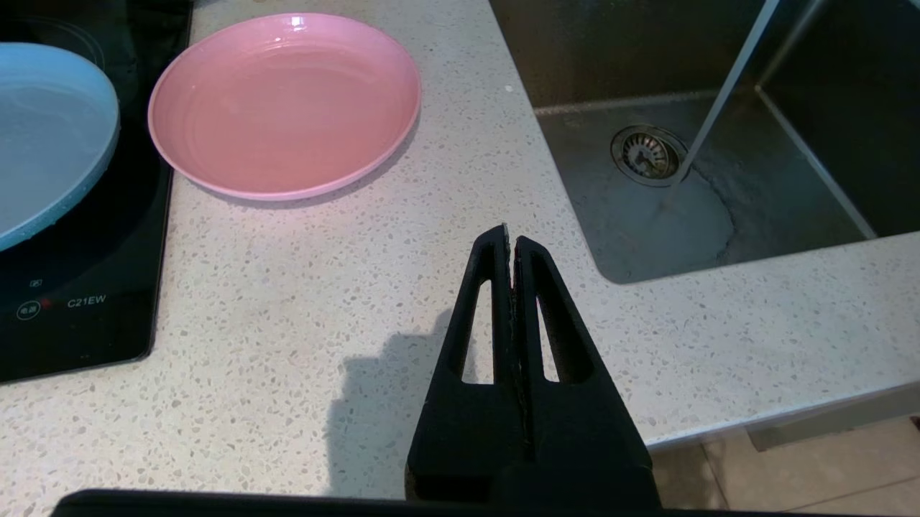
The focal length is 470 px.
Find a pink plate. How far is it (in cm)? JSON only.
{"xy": [284, 105], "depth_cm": 36.4}
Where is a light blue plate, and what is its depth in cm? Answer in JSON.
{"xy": [48, 137], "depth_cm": 32.7}
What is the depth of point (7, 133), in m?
0.328
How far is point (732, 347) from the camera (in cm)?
28.5
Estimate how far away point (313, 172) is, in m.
0.322
